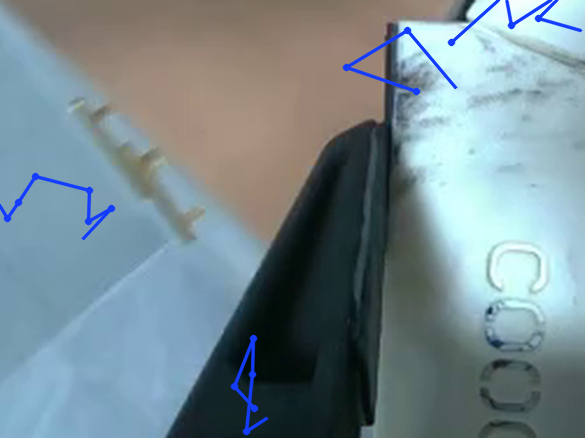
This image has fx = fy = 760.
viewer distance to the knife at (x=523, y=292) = 11.5 centimeters
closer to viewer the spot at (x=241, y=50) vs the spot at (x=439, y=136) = The spot at (x=439, y=136)
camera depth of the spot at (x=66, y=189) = 129.6 centimeters
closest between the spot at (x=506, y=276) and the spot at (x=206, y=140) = The spot at (x=506, y=276)
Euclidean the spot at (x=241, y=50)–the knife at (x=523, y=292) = 56.1 centimeters
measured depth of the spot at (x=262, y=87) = 61.5 centimeters
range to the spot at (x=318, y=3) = 66.3 centimeters
